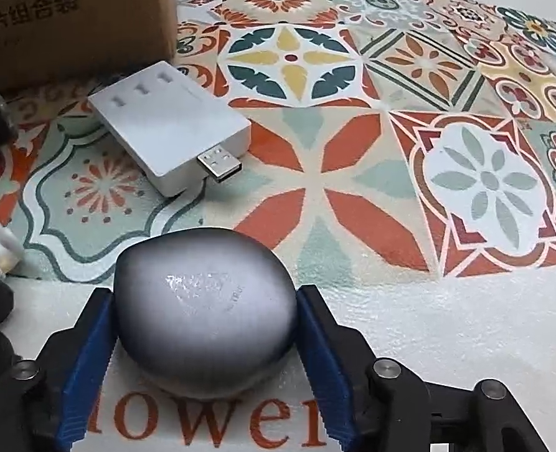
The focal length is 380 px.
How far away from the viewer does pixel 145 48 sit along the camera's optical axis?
19.1cm

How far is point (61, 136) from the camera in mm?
173

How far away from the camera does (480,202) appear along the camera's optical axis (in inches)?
6.32

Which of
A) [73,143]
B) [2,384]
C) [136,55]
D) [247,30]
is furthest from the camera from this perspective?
[247,30]

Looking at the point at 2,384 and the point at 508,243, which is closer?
the point at 2,384

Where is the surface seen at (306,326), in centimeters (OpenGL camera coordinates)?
(0.9, -2.8, -10.5)

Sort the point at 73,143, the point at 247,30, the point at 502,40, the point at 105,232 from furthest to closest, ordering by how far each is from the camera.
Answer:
the point at 502,40 > the point at 247,30 > the point at 73,143 > the point at 105,232

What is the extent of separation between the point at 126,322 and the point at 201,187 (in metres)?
0.074

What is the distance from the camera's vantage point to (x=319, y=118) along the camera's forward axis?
18.6cm

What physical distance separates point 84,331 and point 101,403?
0.038 m

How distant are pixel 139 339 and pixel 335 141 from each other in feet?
0.409

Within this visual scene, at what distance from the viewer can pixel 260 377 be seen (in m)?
0.099

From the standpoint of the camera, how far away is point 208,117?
0.159m

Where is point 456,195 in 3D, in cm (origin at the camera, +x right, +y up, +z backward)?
(8.2, 1.2, -16.2)

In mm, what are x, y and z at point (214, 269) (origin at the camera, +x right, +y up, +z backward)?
(-17, -12, -105)

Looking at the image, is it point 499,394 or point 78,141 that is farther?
point 78,141

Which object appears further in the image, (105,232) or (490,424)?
(105,232)

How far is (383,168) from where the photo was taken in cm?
16.9

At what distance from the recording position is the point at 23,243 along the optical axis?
137mm

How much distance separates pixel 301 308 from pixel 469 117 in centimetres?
15.8

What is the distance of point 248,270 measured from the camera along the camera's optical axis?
0.107m

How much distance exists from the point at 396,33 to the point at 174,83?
172 mm

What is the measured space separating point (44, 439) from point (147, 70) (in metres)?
0.177
